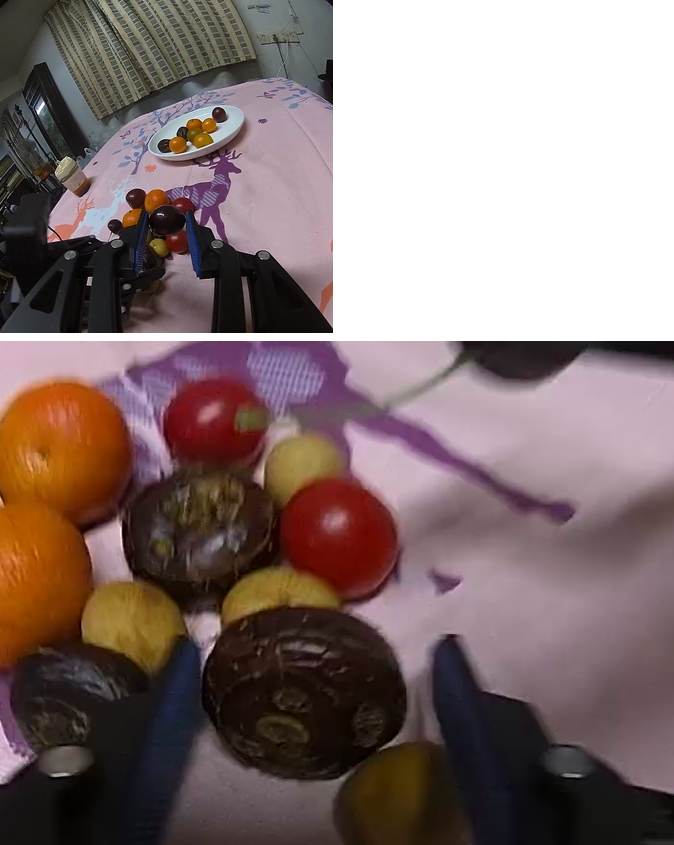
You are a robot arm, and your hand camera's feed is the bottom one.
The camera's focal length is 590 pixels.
Before I do anything, I need to know how wide the dark brown fruit seen at 304,695 is. Answer in cm. Format: JSON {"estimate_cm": 4.0}
